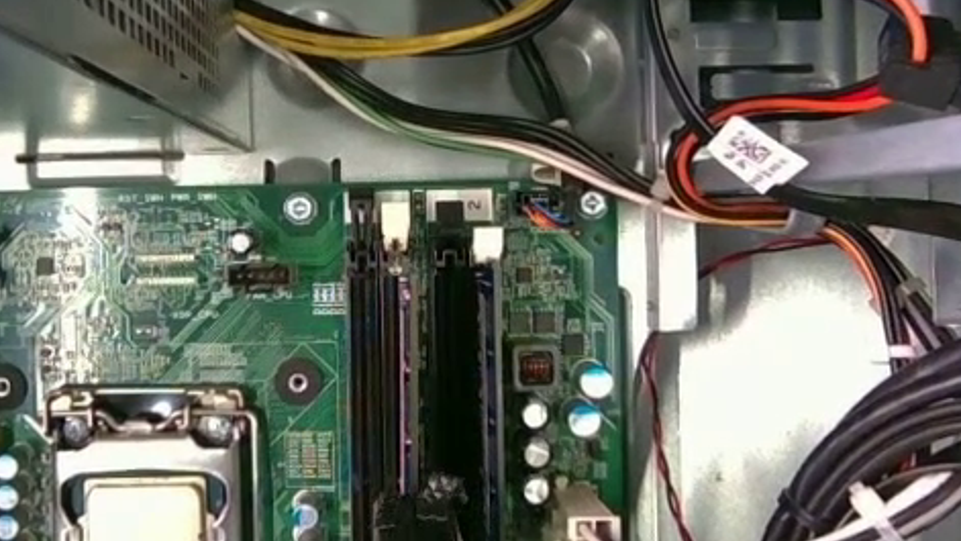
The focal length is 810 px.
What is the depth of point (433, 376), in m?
0.19
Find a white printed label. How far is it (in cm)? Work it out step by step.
Position in the image: (741, 145)
Edge pixels: (718, 133), (788, 179)
Apparent size = √((788 − 718)² + (179 − 133)²) = 84 px
Actual size ≈ 1.3 cm
Distance from the camera = focal length × actual size ÷ apparent size = 810 × 1.3 ÷ 84 = 12.5 cm
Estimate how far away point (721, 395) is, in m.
0.21
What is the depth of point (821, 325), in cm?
21.5
